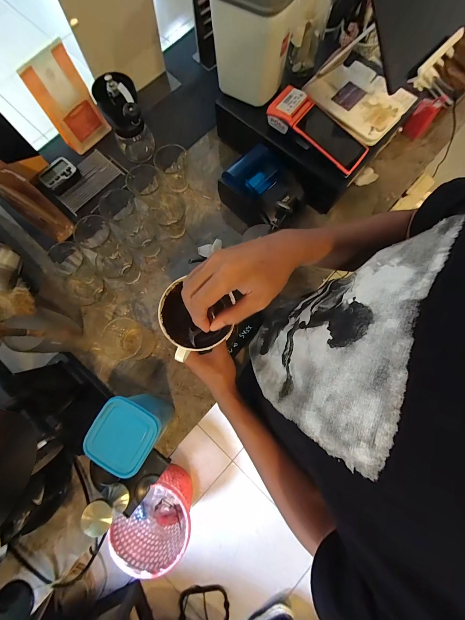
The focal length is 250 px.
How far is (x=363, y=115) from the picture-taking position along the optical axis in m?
0.56

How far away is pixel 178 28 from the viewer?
6.479 feet

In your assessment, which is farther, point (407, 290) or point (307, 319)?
point (307, 319)

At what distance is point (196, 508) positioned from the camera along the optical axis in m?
1.54

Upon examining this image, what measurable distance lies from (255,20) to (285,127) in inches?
6.50

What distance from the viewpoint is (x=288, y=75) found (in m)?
0.60

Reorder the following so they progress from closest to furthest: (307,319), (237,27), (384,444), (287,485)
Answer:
(384,444), (307,319), (287,485), (237,27)

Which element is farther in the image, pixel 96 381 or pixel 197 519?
pixel 197 519

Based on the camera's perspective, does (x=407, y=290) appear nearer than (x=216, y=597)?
Yes

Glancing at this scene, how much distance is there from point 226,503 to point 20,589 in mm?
1493

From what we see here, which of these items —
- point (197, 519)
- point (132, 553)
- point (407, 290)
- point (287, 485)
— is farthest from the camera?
point (197, 519)

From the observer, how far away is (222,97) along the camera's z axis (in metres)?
0.58

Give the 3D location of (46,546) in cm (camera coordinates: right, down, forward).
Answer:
(-36.4, 46.3, 49.7)

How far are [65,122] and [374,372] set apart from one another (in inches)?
32.38

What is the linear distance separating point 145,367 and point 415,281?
1.709ft

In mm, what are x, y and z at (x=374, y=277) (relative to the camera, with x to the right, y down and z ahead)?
(127, -29, 227)

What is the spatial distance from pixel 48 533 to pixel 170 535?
90.3 centimetres

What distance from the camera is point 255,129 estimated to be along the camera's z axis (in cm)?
57.5

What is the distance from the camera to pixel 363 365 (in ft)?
0.61

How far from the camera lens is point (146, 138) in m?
0.64

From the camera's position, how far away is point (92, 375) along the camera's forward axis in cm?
55.8

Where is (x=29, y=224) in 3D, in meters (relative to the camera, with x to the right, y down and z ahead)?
(-0.463, -0.196, 0.579)

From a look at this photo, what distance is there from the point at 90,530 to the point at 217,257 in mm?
508
